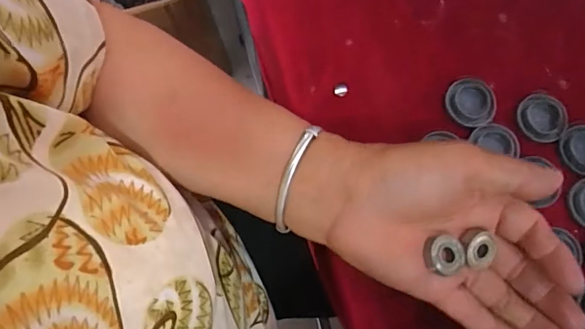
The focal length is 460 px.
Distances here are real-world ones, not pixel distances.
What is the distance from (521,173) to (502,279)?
2.81 inches

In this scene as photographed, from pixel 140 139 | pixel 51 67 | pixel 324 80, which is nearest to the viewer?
pixel 51 67

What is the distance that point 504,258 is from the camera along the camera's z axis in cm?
26.5

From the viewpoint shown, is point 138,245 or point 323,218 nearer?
point 138,245

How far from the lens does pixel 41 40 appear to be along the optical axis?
21.0 cm

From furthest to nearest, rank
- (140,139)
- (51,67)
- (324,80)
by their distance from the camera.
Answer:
1. (324,80)
2. (140,139)
3. (51,67)

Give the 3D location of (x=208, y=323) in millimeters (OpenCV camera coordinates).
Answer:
(-46, 86, 249)

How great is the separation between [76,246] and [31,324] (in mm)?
35

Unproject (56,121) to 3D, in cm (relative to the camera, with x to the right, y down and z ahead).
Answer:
(-10.4, -1.9, 20.1)

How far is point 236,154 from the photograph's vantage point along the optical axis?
246 millimetres

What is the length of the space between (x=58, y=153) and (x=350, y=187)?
5.38 inches

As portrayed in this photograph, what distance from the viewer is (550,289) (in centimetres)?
25.5

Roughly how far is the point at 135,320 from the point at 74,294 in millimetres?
32

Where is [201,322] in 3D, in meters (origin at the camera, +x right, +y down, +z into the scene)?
(-0.048, 0.083, 0.241)

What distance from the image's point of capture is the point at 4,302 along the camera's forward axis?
0.532 ft

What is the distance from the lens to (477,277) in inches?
10.29

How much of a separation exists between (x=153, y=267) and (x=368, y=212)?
0.11 m

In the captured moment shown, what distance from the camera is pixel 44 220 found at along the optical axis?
181 mm

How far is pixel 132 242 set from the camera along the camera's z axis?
0.708 ft

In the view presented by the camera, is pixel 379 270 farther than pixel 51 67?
Yes

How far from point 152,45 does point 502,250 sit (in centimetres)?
24.3

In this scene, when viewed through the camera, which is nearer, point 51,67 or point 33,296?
point 33,296

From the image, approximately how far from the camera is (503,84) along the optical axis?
0.33m
